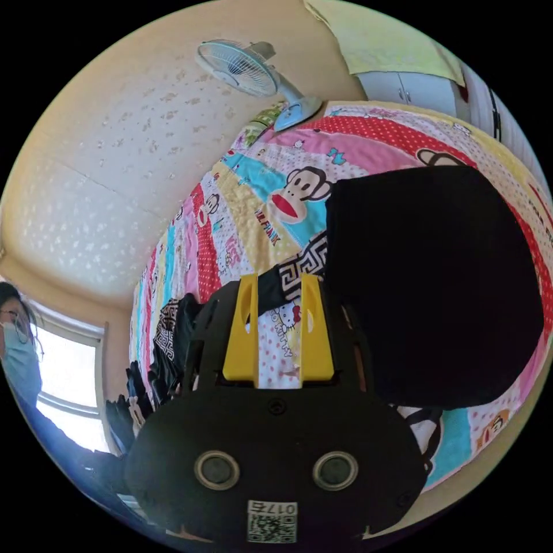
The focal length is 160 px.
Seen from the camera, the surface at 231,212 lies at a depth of 0.427 m.
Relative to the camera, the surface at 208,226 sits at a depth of 0.492 m.
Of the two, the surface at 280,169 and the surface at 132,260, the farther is the surface at 132,260.
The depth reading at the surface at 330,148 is 0.280 m.
